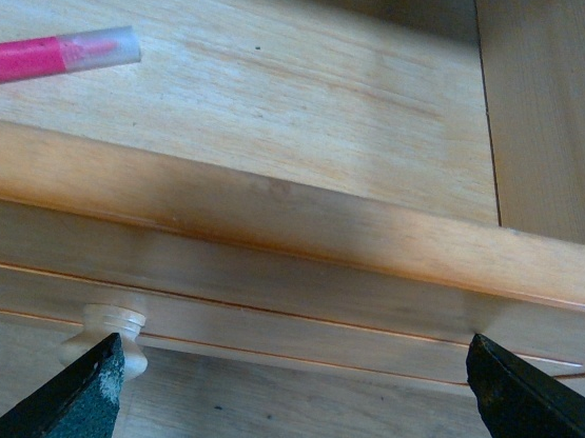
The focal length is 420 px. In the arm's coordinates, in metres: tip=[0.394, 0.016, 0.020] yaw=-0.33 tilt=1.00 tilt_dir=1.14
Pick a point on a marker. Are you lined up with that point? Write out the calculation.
Marker: pixel (17, 62)
Going straight down, the gripper lands at: (287, 343)
Offset right in the image ~ -0.106 m
Offset up in the image ~ 0.124 m
Image right, in the arm's axes = (cos(yaw), sin(yaw)) = (cos(-0.33), sin(-0.33)) = (0.946, -0.324)
Image up, in the arm's axes = (-sin(yaw), cos(yaw)) = (0.324, 0.946)
Move = offset right * image right + offset up * image up = -0.106 * (0.946, -0.324) + 0.124 * (0.324, 0.946) = (-0.060, 0.152) m
Target = tip + move = (0.394, 0.016) + (-0.060, 0.152) = (0.334, 0.168) m
Distance to move = sqrt((-0.060)**2 + 0.152**2) = 0.163 m
Lined up (within 0.02 m)? 0.163 >= 0.02, so no
